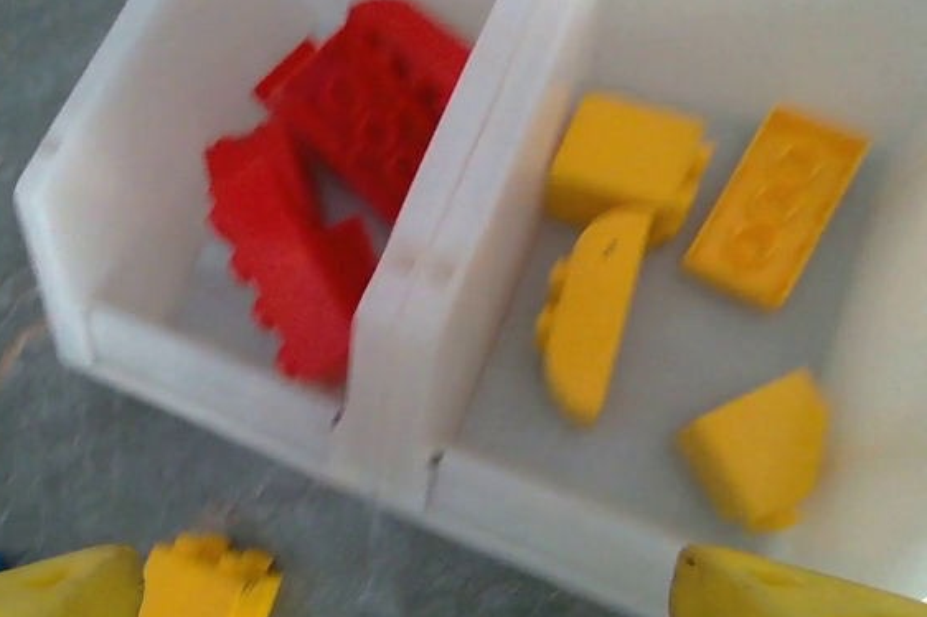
If y coordinates were measured upward from the bottom edge of the photo, which of the small yellow-orange studded plastic brick at (627, 150) or the yellow brick at (752, 248) would have the smaller y? Format: JSON
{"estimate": "the yellow brick"}
Should a person facing the camera turn left to look at the yellow brick at (752, 248)? Format: JSON
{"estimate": "yes"}
Suppose the wrist-camera picture is spun 180 degrees. Of the small yellow-orange studded plastic brick at (627, 150) or the yellow brick at (752, 248), which ends up closer to the image's bottom? Format: JSON
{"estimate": "the small yellow-orange studded plastic brick"}
